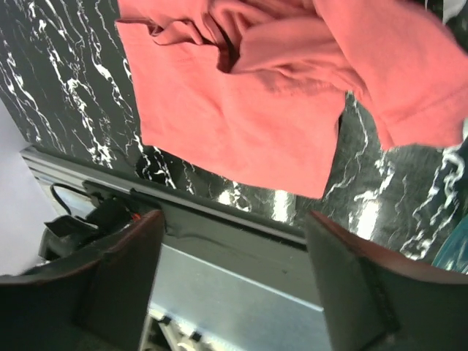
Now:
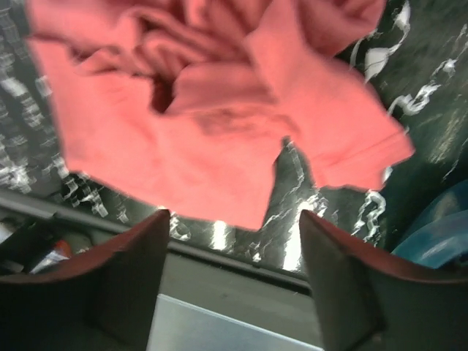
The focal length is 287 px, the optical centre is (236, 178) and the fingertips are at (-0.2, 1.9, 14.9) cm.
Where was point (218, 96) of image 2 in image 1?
[281, 51]
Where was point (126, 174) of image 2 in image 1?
[193, 145]
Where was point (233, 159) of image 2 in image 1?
[295, 119]
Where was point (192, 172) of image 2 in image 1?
[255, 134]
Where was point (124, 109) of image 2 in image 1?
[193, 78]
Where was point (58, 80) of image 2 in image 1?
[137, 60]
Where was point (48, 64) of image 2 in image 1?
[128, 46]
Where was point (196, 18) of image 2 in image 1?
out of view
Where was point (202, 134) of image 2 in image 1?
[265, 93]
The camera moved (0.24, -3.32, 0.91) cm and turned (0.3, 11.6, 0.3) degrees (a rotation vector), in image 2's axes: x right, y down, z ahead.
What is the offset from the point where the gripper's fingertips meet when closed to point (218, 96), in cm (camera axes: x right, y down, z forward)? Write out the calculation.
In image 1: (281, 51)
Lens distortion: small
Without the rotation = (281, 51) rotated by (-0.3, -11.6, -0.3) degrees = (222, 54)
Shift in y = 54 - 96 = -42 px
Pixels from centre = 54 - 178 = -124 px
Depth = (focal length * move down - pixels from centre * move ahead) / shift = (287 * (-3.32) - (-124) * 0.91) / (-42) = (-952.84 - (-112.84)) / (-42) = -840 / (-42) = 20.0 cm
Right of the camera = (x - centre x) * depth / focal length = (218 - 236) * 20.0 / 287 = -1.3 cm
Down from the camera = (y - centre y) * depth / focal length = (96 - 178) * 20.0 / 287 = -5.7 cm
From the fingertips = (right, down, depth) - fingertips = (-1.3, -5.7, 20.0) - (-0.2, 1.9, 14.9) = (-1.1, -7.6, 5.1) cm
Between the fingers? no
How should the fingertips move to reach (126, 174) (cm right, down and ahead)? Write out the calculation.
In image 1: (193, 145)
Lens distortion: small
Without the rotation = (193, 145) rotated by (-0.3, -11.6, -0.3) degrees = (131, 145)
Shift in y = 145 - 174 = -29 px
Pixels from centre = 145 - 178 = -33 px
Depth = (focal length * move down - pixels from centre * move ahead) / shift = (287 * (-3.32) - (-33) * 0.91) / (-29) = (-952.84 - (-30.03)) / (-29) = -922.81 / (-29) = 31.8 cm
Right of the camera = (x - centre x) * depth / focal length = (126 - 236) * 31.8 / 287 = -12.2 cm
Down from the camera = (y - centre y) * depth / focal length = (174 - 178) * 31.8 / 287 = -0.4 cm
From the fingertips = (right, down, depth) - fingertips = (-12.2, -0.4, 31.8) - (-0.2, 1.9, 14.9) = (-12.0, -2.3, 16.9) cm
Between the fingers? no
